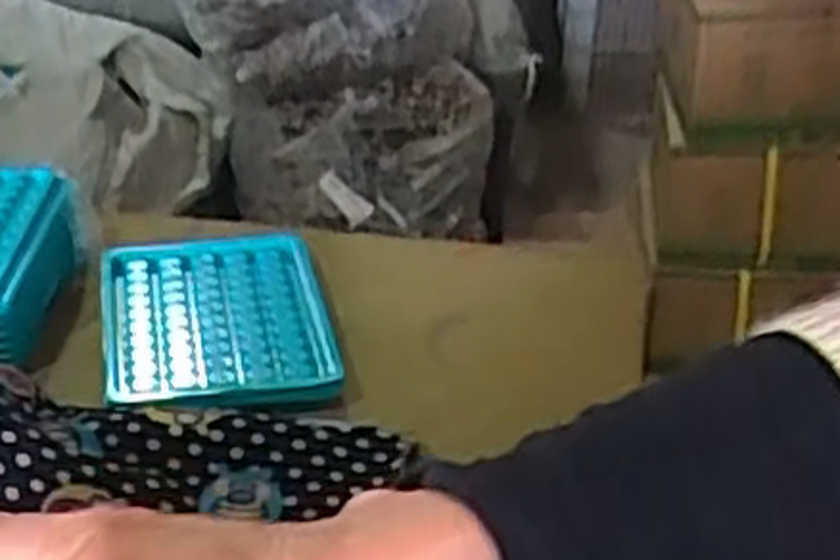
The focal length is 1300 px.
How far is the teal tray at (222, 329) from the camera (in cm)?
57.7
